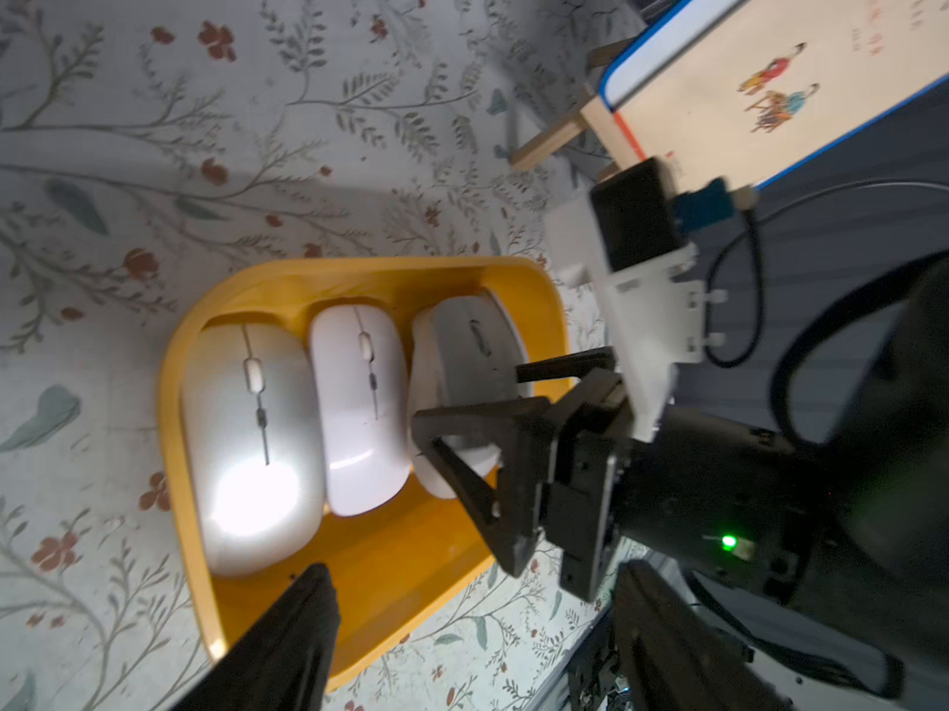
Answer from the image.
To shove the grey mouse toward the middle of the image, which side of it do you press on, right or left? left
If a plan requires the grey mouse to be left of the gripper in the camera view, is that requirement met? yes
